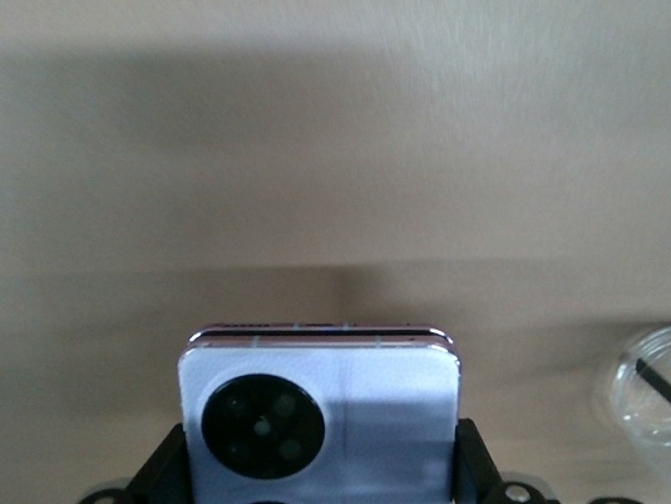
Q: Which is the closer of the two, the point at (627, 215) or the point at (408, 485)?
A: the point at (408, 485)
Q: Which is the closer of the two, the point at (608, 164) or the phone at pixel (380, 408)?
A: the phone at pixel (380, 408)
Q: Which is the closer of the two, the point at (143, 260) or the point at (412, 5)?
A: the point at (412, 5)
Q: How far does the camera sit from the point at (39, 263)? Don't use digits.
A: two hundred millimetres
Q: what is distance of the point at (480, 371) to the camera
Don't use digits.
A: two hundred twelve millimetres
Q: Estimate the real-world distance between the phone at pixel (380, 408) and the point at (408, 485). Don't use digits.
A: twenty-six millimetres
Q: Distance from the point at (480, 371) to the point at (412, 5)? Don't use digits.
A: one hundred fifty millimetres
